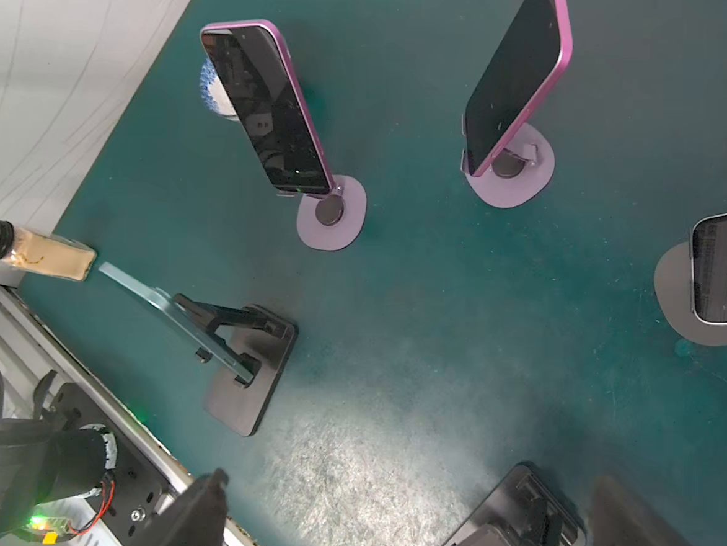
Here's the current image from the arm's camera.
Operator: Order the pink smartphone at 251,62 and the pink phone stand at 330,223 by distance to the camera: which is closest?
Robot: The pink smartphone.
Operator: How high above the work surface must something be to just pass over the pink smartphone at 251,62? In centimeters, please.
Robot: Approx. 19.1 centimetres.
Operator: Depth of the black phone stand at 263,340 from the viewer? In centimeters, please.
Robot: Approx. 44.5 centimetres.
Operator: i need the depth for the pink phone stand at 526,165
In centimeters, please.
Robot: Approx. 41.6 centimetres.
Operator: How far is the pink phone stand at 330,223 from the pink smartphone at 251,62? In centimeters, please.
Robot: Approx. 17.9 centimetres.
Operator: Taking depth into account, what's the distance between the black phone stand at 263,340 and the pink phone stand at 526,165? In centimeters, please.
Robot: Approx. 32.0 centimetres.
